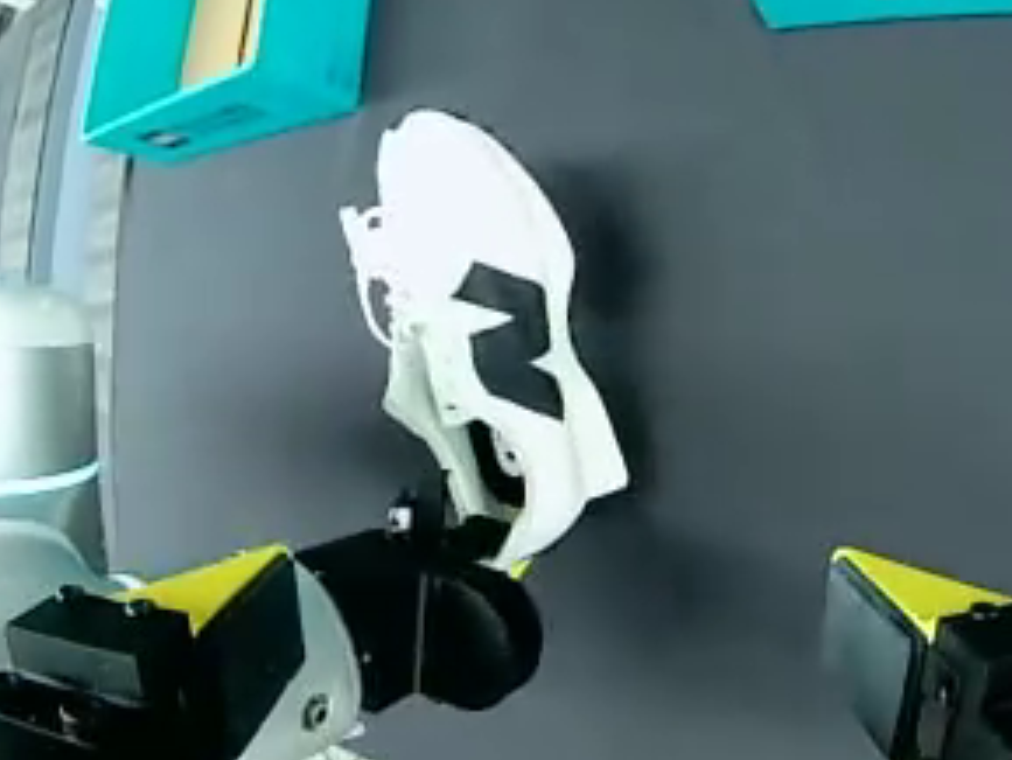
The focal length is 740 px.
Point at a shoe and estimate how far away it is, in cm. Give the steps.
Pixel: (460, 246)
Opposite edges: (425, 114), (533, 553)
Size in pixels = sqrt((533 - 425)**2 + (553 - 114)**2) = 452 px
Actual size ~ 28.4 cm
Distance from the camera = focal length * actual size / size in pixels = 740 * 28.4 / 452 = 46.5 cm
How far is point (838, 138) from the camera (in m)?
0.473
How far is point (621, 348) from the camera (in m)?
0.538
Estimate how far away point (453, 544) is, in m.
0.388
